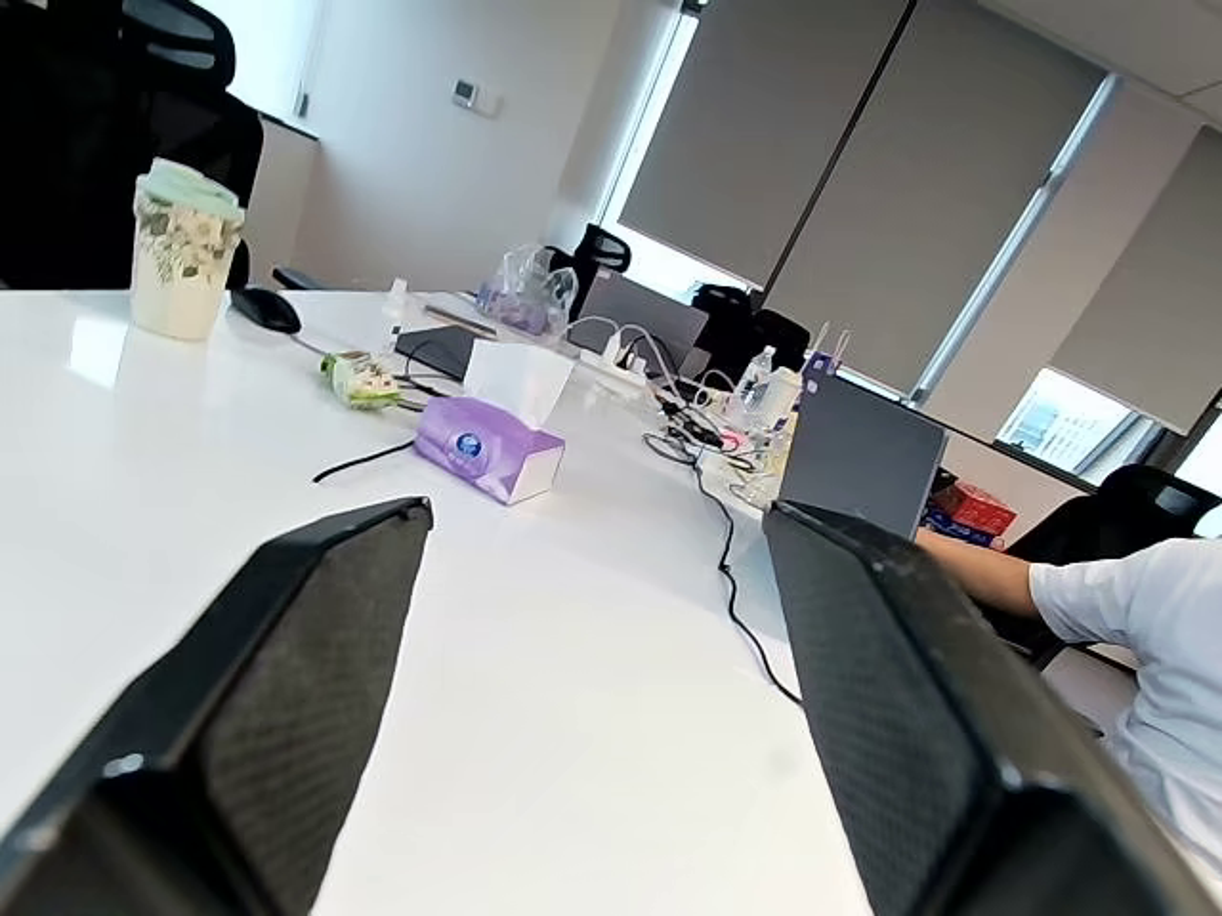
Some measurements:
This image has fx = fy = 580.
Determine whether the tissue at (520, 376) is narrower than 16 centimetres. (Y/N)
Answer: Y.
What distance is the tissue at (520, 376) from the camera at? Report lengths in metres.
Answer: 0.585 metres.
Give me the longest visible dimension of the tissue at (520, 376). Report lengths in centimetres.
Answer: 9.9 centimetres.
